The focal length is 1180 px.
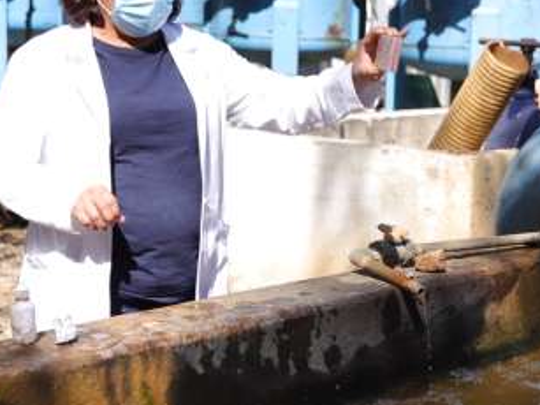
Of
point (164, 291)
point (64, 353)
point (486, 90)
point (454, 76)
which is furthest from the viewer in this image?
point (454, 76)

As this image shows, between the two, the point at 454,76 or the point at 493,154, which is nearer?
the point at 493,154

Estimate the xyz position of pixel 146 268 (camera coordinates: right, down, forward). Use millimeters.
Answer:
(-305, 166, 3001)

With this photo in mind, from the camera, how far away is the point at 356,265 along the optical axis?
137 inches

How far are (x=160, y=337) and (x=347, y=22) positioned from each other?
7.24m

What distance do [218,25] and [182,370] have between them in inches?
282

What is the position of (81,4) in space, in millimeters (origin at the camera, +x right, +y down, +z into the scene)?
(-460, -488, 2994)

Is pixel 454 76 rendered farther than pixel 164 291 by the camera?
Yes

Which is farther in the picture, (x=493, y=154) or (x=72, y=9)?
(x=493, y=154)

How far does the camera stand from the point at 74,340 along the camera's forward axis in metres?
2.61

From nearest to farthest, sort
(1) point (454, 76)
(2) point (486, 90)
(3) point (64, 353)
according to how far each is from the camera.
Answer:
1. (3) point (64, 353)
2. (2) point (486, 90)
3. (1) point (454, 76)

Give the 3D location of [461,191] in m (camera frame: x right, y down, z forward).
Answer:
(0.78, -0.05, 4.72)

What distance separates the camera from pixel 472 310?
138 inches

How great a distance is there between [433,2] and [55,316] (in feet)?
20.4

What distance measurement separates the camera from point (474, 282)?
3.50 meters

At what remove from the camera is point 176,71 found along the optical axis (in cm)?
300

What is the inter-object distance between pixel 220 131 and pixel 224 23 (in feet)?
21.9

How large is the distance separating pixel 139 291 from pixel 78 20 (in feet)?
2.27

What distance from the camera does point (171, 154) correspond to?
2.93m

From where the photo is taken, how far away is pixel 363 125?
6030 millimetres

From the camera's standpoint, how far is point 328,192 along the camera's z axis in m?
5.24

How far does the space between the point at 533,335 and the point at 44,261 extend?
64.8 inches

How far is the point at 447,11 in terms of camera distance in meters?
8.59
